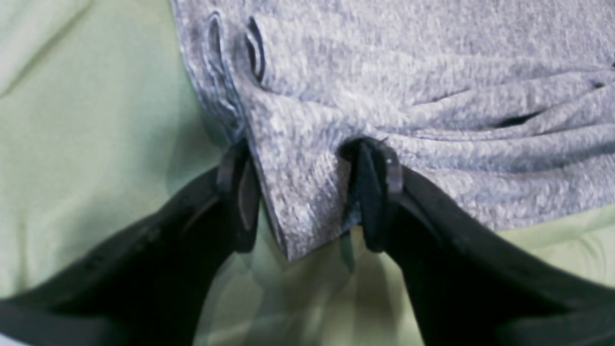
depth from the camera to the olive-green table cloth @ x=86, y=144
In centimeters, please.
approx. 10.3 cm

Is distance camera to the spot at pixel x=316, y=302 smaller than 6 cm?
nope

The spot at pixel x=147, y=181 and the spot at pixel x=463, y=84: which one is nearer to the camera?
the spot at pixel x=147, y=181

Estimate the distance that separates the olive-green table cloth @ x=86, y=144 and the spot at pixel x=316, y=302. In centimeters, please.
approx. 11.5 cm

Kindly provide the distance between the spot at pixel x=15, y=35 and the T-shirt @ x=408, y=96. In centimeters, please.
approx. 17.0 cm

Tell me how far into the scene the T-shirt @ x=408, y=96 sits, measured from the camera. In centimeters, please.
approx. 13.0 cm

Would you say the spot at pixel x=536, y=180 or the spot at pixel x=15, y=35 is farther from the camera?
the spot at pixel x=536, y=180

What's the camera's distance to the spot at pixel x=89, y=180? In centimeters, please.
approx. 10.1 cm

